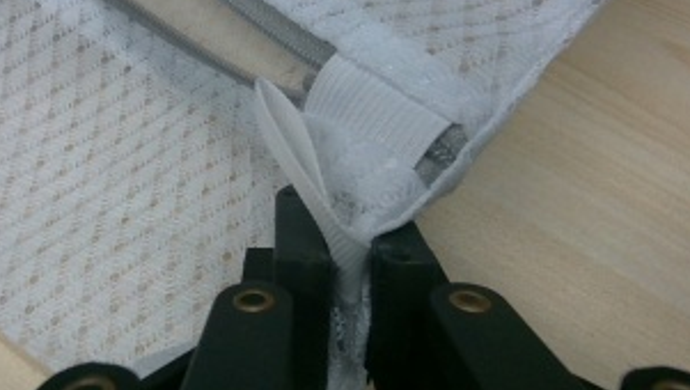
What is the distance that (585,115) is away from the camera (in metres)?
0.138

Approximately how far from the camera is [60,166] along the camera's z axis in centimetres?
12.3

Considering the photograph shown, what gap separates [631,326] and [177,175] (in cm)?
10.7

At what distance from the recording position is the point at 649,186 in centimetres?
13.2

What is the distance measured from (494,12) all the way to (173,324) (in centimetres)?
10.6

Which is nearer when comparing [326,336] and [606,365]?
[326,336]

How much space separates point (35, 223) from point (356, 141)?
82 millimetres

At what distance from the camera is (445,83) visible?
114mm

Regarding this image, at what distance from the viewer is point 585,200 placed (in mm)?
129

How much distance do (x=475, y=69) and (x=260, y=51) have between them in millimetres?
53

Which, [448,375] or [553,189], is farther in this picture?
[553,189]

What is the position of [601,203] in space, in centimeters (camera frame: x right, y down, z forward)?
(6.2, 0.2, 13.0)

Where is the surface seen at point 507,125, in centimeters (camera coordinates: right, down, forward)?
(4.0, -1.7, 12.8)

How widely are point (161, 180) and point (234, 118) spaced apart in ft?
0.071

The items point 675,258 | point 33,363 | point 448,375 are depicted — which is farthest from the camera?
point 675,258

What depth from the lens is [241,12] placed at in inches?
5.05

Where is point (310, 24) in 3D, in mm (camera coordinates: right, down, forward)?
(-9, -43, 125)

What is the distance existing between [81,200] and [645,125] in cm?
14.7

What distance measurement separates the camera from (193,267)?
0.096m

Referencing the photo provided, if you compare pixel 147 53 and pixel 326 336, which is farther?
pixel 147 53

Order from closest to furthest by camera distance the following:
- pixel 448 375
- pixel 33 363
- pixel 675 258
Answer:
pixel 448 375, pixel 33 363, pixel 675 258

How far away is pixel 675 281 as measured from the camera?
0.124 m

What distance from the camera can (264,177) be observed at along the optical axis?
0.346 ft
